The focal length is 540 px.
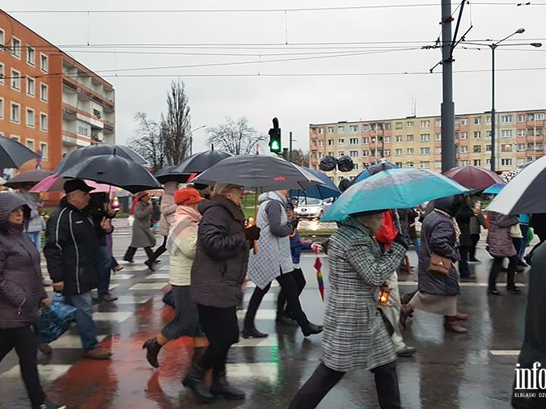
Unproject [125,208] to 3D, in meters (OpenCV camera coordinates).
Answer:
(-10.57, 0.32, 38.93)

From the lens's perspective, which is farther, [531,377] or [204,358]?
[204,358]

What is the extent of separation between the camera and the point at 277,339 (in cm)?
624

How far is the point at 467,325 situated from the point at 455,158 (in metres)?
6.75

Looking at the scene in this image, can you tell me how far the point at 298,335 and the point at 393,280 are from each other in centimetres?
150

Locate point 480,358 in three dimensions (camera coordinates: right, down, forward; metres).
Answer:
(2.13, 1.58, 5.50)

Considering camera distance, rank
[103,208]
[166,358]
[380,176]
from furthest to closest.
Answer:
[103,208]
[166,358]
[380,176]

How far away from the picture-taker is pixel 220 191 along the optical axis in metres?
4.40

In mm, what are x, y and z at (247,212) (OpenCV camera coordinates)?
(-1364, 464, 29486)

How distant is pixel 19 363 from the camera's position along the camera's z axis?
165 inches

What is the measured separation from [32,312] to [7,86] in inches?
1756

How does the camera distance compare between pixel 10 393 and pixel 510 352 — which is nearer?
pixel 10 393

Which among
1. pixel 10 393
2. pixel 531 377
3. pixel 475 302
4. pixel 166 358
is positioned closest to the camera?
pixel 531 377

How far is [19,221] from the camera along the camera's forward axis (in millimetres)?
4281

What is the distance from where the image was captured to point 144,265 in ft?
40.7

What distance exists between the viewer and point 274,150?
31.5ft

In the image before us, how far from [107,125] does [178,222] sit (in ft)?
237

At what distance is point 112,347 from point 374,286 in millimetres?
3742

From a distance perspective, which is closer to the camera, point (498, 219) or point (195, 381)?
point (195, 381)

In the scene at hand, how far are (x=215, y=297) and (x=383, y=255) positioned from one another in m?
1.41

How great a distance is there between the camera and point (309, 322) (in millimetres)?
6577

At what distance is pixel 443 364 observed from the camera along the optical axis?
17.5 feet

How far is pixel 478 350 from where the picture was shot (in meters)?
5.77
